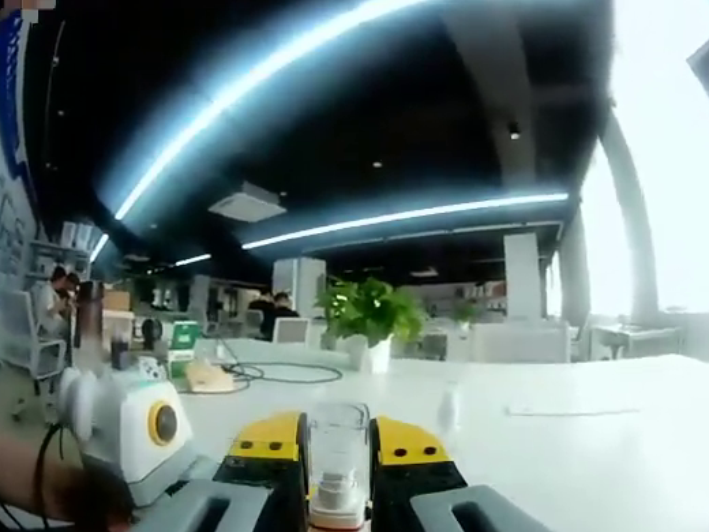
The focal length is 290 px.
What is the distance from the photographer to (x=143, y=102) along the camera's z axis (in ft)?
6.112

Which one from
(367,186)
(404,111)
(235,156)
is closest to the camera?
(404,111)

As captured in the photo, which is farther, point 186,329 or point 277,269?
point 277,269

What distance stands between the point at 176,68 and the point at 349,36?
1421 millimetres

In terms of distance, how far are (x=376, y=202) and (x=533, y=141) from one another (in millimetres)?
2193

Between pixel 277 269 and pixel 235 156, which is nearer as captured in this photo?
pixel 235 156

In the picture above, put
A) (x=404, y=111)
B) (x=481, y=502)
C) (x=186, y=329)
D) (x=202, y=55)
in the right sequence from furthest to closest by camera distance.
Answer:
(x=404, y=111) → (x=202, y=55) → (x=186, y=329) → (x=481, y=502)

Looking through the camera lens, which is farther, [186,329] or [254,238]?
[254,238]

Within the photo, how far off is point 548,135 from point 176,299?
635.7 centimetres

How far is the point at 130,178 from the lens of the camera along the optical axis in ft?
9.360

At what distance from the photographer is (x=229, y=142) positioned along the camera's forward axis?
2694 mm

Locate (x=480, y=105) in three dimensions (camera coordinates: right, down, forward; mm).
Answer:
(1131, -1454, 2141)

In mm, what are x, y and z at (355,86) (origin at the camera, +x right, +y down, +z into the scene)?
(10, -1514, 2106)

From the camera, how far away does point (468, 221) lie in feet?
14.443

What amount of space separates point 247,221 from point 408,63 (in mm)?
3230

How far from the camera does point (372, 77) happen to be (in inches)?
78.76

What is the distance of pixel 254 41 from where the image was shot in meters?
1.562

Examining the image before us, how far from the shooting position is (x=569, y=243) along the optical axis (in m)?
3.960

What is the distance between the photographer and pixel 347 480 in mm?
107

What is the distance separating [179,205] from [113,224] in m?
1.666

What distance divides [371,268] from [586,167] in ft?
13.588

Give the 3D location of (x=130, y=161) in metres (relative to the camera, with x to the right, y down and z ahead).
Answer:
(-2.710, -1.314, 2.568)

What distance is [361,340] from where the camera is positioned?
36.10 inches
